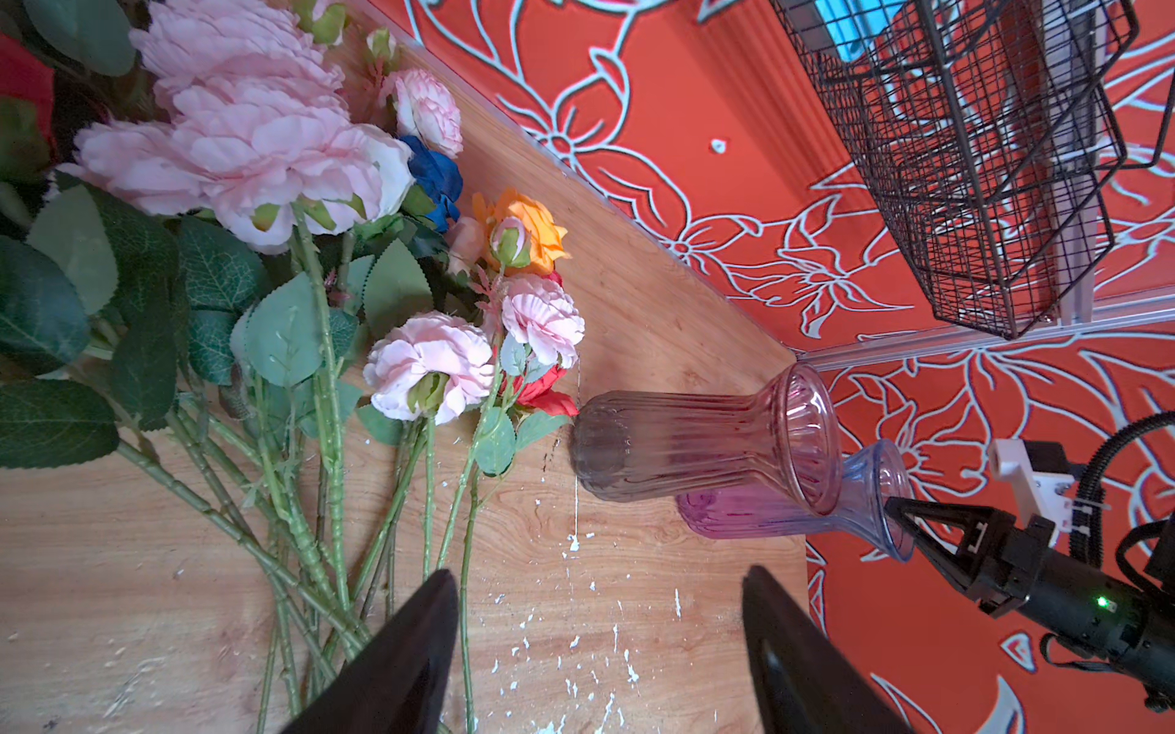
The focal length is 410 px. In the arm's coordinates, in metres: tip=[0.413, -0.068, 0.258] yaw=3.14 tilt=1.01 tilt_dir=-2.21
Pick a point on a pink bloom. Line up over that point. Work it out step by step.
Pink bloom: at (438, 342)
Where the gripper would land: (331, 522)
Gap right in the picture ≈ 0.024 m
Gap up in the picture ≈ 0.099 m
Picture right, in the arm's axes = (cos(yaw), sin(yaw)) = (cos(3.14), sin(3.14)) = (-1.000, 0.002)
Picture up, in the arm's axes = (-sin(yaw), cos(yaw)) = (-0.002, -1.000)
Move = gap right × picture right + gap up × picture up = 0.024 × (-1.000, 0.002) + 0.099 × (-0.002, -1.000) = (-0.024, -0.099) m
Goal = tip + move = (0.413, -0.068) + (-0.024, -0.099) = (0.389, -0.167) m
Length of the move = √((-0.024)² + (-0.099)²) = 0.102 m
Lined up before the move (within 0.02 m)? 0.102 ≥ 0.02, so no
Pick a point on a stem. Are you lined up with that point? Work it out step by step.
Stem: at (324, 383)
Where the gripper would land: (331, 522)
Gap right in the picture ≈ -0.026 m
Gap up in the picture ≈ 0.072 m
Picture right, in the arm's axes = (cos(yaw), sin(yaw)) = (cos(3.14), sin(3.14)) = (-1.000, 0.002)
Picture up, in the arm's axes = (-sin(yaw), cos(yaw)) = (-0.002, -1.000)
Move = gap right × picture right + gap up × picture up = -0.026 × (-1.000, 0.002) + 0.072 × (-0.002, -1.000) = (0.026, -0.072) m
Goal = tip + move = (0.413, -0.068) + (0.026, -0.072) = (0.439, -0.140) m
Length of the move = √(0.026² + (-0.072)²) = 0.077 m
Lined up (within 0.02 m)? 0.077 ≥ 0.02, so no
